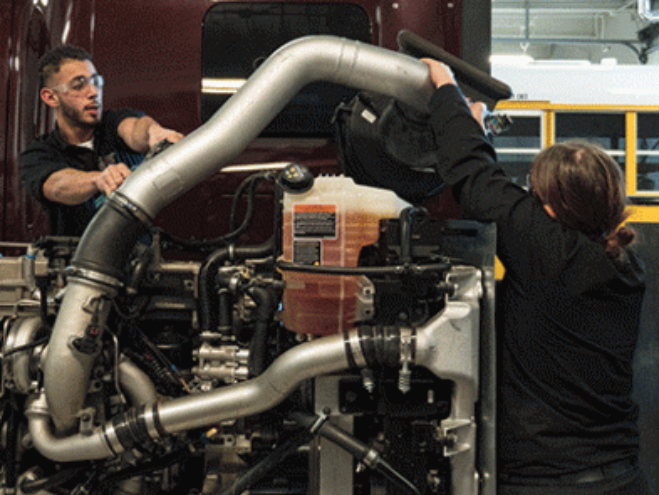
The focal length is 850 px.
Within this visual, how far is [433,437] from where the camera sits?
2249mm

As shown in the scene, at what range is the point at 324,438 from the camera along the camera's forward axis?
7.53ft

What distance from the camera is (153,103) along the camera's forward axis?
10.9 ft

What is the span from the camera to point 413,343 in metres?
2.16

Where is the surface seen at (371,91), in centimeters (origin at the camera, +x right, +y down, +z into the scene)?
(11, -43, 236)

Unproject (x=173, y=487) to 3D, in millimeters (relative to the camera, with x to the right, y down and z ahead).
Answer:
(-498, 761, 2721)

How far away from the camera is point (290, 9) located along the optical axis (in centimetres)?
335

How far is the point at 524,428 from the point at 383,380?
0.36 meters

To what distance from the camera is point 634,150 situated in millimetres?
8239

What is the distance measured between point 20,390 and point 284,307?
789 millimetres

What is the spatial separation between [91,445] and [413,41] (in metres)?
1.42

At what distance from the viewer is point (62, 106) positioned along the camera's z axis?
9.38 feet

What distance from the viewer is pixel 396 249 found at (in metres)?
2.25

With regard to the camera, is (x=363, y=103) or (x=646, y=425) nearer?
(x=363, y=103)

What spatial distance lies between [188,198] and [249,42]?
2.20 feet

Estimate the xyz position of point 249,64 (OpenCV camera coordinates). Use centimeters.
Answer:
(-32, -73, 337)

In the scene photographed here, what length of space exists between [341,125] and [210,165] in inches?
19.3

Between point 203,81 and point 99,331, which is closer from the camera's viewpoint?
point 99,331

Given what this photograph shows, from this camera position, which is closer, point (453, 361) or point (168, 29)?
point (453, 361)

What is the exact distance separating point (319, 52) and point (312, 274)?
0.60 m

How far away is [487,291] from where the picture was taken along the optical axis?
2.26 m
